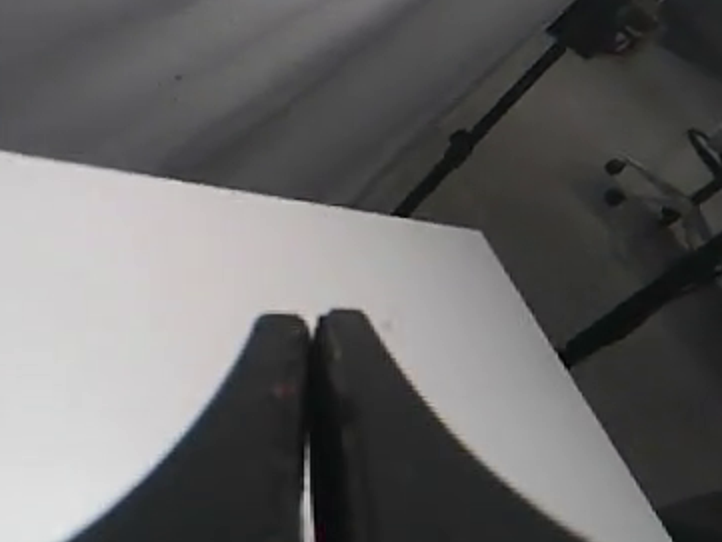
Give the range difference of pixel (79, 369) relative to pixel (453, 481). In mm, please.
538 mm
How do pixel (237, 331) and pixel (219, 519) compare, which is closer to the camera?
Pixel (219, 519)
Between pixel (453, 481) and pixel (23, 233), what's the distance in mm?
629 mm
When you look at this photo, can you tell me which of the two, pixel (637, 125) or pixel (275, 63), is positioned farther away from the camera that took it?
Pixel (637, 125)
